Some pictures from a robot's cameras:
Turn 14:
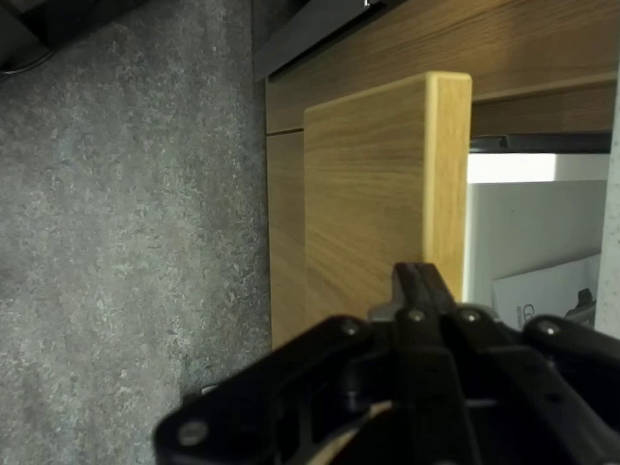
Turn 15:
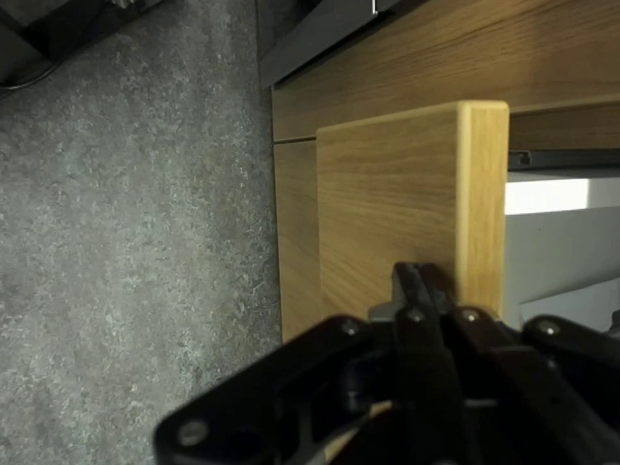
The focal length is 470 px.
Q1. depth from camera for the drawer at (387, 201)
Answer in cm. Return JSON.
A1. {"answer_cm": 20}

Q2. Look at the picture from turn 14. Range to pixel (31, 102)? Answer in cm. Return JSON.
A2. {"answer_cm": 88}

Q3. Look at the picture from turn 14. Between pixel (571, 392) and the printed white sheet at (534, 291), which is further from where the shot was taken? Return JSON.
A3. {"answer": "printed white sheet at (534, 291)"}

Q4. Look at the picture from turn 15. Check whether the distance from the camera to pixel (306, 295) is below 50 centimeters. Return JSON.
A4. {"answer": false}

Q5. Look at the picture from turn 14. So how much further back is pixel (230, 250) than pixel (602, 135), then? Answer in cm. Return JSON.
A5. {"answer_cm": 77}

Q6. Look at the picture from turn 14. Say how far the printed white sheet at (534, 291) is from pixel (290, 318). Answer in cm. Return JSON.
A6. {"answer_cm": 53}

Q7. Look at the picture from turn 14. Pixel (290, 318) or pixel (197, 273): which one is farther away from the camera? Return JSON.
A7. {"answer": "pixel (197, 273)"}

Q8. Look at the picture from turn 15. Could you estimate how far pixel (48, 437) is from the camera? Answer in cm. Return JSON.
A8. {"answer_cm": 95}

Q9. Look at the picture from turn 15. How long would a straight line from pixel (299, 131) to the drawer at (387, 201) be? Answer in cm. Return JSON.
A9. {"answer_cm": 52}

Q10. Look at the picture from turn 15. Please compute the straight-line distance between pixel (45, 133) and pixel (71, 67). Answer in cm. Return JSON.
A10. {"answer_cm": 13}

